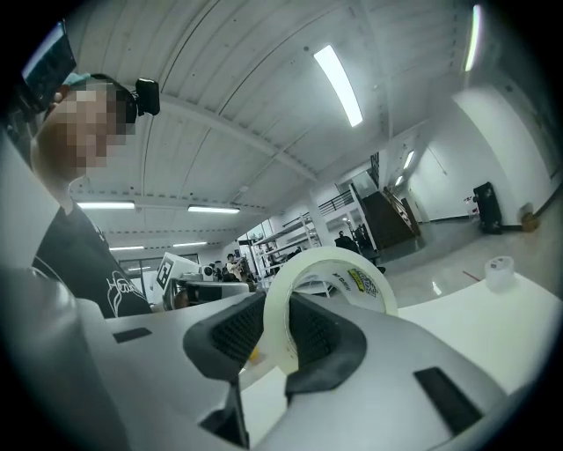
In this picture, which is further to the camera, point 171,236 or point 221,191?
point 171,236

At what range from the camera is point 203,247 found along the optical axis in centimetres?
475.6

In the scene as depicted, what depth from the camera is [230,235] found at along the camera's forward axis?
477.8cm

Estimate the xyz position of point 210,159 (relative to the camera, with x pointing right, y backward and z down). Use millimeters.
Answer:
(-1035, -1702, -980)

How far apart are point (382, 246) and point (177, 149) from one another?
5.443 meters

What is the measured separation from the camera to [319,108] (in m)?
1.389

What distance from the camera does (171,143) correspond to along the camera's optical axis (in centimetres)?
118.8

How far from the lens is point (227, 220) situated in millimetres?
3913

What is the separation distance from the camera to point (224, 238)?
468.2 centimetres

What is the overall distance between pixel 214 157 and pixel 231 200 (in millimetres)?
1392

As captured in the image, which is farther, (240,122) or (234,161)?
(234,161)

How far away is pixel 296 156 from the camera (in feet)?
7.365

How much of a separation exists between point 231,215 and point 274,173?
6.105ft

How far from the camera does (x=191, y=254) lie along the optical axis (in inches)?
182.72

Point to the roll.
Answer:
(331,282)

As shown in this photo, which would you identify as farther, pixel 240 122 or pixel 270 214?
pixel 270 214

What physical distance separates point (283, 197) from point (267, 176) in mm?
1067

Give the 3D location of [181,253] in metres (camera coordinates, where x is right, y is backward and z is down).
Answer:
(-3.943, -4.493, 1.076)
